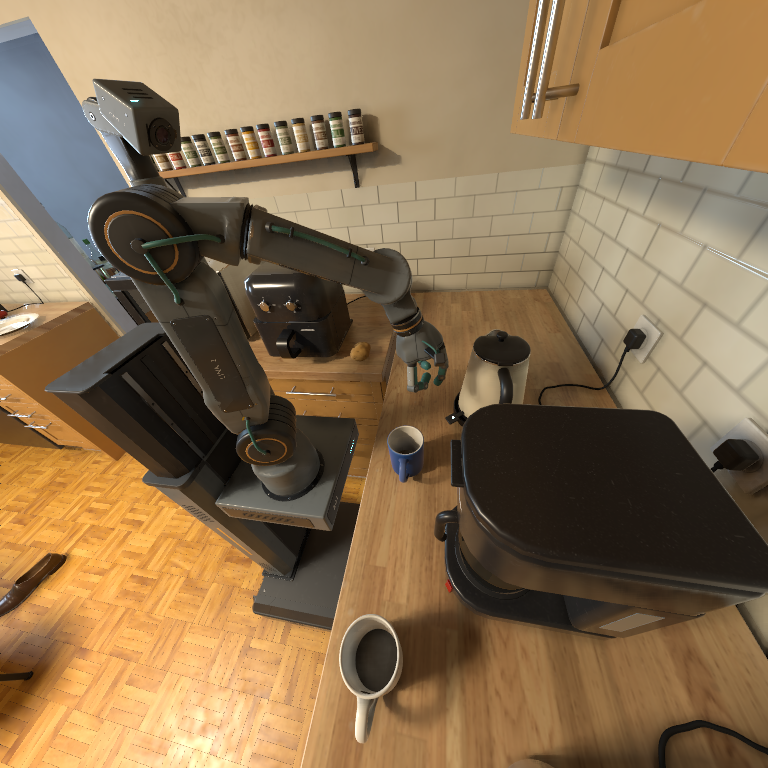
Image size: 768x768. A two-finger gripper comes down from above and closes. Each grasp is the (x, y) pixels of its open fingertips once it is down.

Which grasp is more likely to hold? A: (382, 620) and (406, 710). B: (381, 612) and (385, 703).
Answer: B

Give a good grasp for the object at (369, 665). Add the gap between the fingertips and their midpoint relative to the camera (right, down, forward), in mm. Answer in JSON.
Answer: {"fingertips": [[355, 702], [369, 611]], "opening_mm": 90, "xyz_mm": [-29, 371, 384]}

